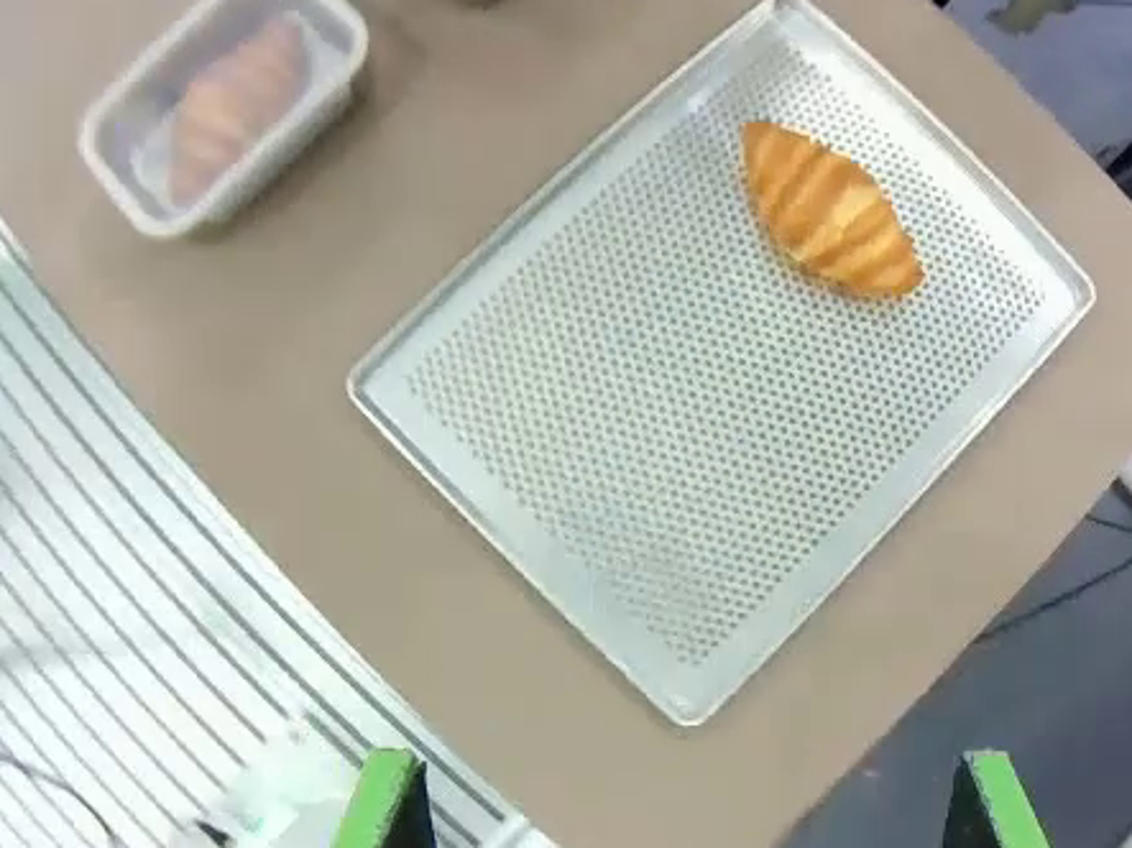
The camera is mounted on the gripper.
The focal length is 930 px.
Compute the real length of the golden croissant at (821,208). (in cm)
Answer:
14.6 centimetres.
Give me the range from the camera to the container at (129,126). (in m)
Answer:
0.513 metres.
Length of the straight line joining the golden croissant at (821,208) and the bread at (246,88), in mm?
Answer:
386 millimetres.
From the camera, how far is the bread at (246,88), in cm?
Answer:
52.5 centimetres.
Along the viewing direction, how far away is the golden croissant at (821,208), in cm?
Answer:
53.9 centimetres.
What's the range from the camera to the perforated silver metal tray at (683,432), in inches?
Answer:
22.6 inches.
